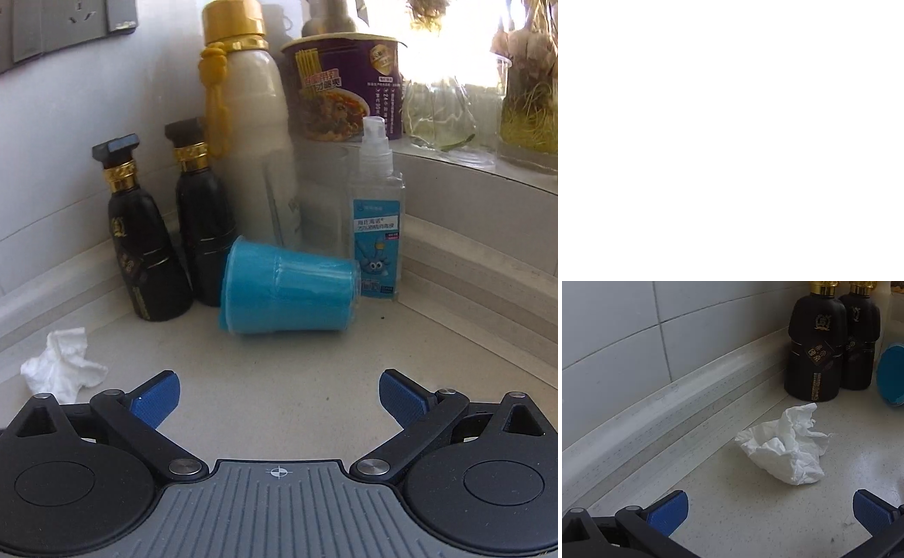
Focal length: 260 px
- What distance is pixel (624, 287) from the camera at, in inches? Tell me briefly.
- 5.1 inches, roughly.
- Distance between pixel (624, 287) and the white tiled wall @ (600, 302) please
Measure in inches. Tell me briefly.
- I get 0.7 inches.
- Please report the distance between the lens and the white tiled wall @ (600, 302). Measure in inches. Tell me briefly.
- The camera is 4.8 inches from the white tiled wall @ (600, 302).
